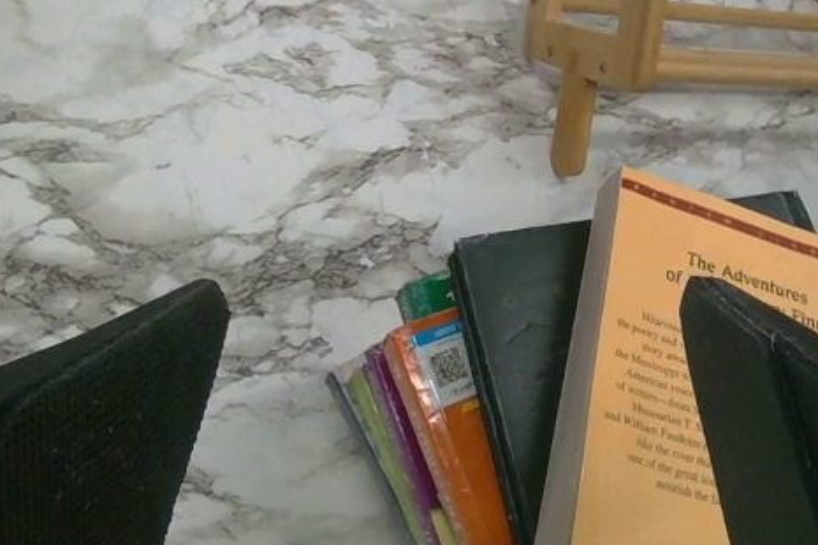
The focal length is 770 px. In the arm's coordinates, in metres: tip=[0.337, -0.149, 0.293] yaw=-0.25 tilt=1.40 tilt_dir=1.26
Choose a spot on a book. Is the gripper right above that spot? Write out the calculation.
Book: pixel (628, 542)
Going straight down, the gripper lands at: (271, 497)
Error right in the image ≈ 0.075 m
Error up in the image ≈ -0.036 m
Image right, in the arm's axes = (cos(yaw), sin(yaw)) = (cos(-0.25), sin(-0.25)) = (0.969, -0.247)
Image up, in the arm's axes = (-sin(yaw), cos(yaw)) = (0.247, 0.969)
Move = error right · image right + error up · image up = 0.075 · (0.969, -0.247) + (-0.036) · (0.247, 0.969) = (0.064, -0.053) m
Target = tip + move = (0.337, -0.149) + (0.064, -0.053) = (0.401, -0.202) m
Distance to move = √(0.064² + (-0.053)²) = 0.083 m
Lined up (within 0.02 m)? 0.083 ≥ 0.02, so no
